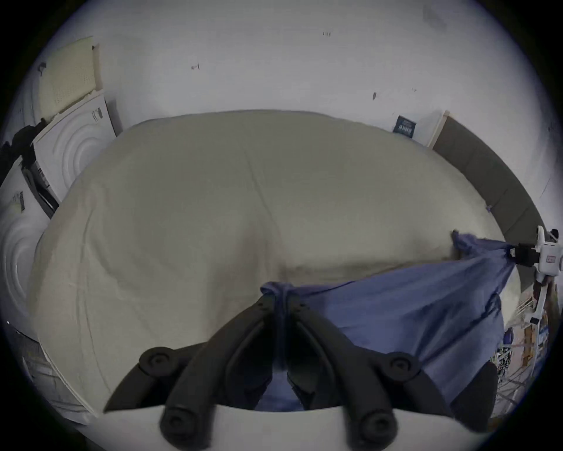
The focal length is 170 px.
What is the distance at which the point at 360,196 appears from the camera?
314mm

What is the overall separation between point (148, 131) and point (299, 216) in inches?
31.67

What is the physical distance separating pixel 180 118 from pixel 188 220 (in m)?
0.755

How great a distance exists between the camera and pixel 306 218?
264mm

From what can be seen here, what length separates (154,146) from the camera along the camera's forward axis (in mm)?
412

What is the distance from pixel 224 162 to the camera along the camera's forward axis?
346mm

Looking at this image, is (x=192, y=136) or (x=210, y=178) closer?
(x=210, y=178)

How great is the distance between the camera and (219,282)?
0.629 ft

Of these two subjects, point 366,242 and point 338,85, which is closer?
point 366,242

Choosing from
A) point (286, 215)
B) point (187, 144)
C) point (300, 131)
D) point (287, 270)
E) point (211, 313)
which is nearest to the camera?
point (211, 313)

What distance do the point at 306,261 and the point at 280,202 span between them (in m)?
0.113

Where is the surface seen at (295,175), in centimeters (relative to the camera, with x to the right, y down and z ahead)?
(2.7, -10.4, 33.2)

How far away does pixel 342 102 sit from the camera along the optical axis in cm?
70.3

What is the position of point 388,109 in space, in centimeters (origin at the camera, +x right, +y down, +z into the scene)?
(63.1, -69.5, 69.5)

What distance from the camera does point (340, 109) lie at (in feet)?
2.410

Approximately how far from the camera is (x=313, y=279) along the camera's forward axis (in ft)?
0.670

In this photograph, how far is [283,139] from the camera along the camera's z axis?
447 mm

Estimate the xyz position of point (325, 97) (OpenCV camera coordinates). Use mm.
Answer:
(227, -677, 682)

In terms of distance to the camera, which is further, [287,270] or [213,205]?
[213,205]

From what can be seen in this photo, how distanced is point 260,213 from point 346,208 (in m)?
0.154

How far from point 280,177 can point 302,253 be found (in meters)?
0.168

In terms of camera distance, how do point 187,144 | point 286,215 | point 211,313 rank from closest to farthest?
point 211,313 < point 286,215 < point 187,144

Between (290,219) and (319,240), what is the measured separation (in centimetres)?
5.6
